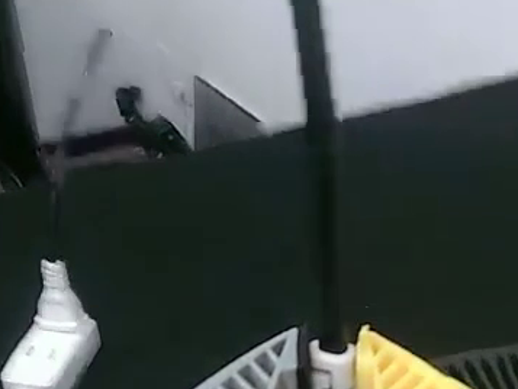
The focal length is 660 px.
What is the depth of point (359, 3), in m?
0.935
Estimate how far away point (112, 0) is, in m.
1.417
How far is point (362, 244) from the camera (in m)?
0.482
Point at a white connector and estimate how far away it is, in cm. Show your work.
Pixel: (51, 357)
Edge pixels: (28, 331), (93, 354)
Size in the image = sqrt((93 - 28)**2 + (354 - 331)**2) = 69 px
True size ~ 3.5 cm
Depth = focal length * true size / size in the image = 660 * 3.5 / 69 = 33.5 cm
